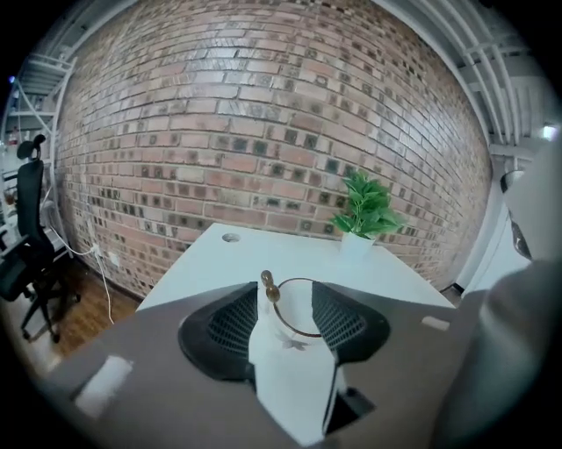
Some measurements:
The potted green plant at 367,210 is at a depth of 36.1 centimetres.
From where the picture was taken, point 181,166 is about 38.6 centimetres away.
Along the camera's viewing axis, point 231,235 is 41.5 centimetres out.
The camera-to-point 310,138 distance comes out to 40.2 centimetres.
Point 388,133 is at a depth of 40.5 centimetres.
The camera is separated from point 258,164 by 41.8 centimetres.
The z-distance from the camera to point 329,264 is 37.5 centimetres.
